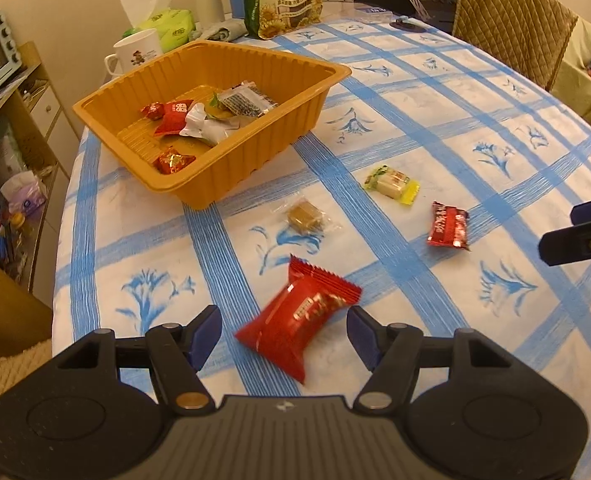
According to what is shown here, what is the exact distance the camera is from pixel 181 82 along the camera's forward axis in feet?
1.278

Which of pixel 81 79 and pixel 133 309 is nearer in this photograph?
pixel 133 309

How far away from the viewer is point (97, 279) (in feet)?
0.730

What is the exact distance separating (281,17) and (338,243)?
529 mm

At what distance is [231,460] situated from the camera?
0.043 m

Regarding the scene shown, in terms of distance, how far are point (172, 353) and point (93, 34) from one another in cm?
137.6

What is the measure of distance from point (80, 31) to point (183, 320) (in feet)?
4.317

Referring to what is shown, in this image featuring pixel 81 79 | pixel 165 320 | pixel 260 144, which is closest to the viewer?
pixel 165 320

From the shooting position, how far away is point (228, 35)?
0.516 metres

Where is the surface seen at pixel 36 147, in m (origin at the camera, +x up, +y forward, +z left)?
(0.330, 0.794, 0.926)

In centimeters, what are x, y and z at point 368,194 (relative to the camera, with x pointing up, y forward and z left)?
(3.9, 25.7, -6.2)

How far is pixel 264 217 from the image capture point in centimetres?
24.8

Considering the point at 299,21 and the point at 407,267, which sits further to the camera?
the point at 299,21

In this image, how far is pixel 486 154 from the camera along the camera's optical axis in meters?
0.284

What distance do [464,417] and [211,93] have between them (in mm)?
448

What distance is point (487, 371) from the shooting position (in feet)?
0.206

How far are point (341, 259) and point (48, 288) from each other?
86.5 cm

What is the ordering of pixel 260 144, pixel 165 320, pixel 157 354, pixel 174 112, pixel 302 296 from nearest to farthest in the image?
pixel 157 354, pixel 302 296, pixel 165 320, pixel 260 144, pixel 174 112

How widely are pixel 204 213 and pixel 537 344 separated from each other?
0.941ft

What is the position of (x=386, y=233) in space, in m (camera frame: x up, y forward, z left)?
(0.005, 0.232, -0.069)

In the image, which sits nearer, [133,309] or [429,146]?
[133,309]

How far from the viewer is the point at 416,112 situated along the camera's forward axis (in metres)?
0.334

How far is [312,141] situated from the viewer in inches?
12.00
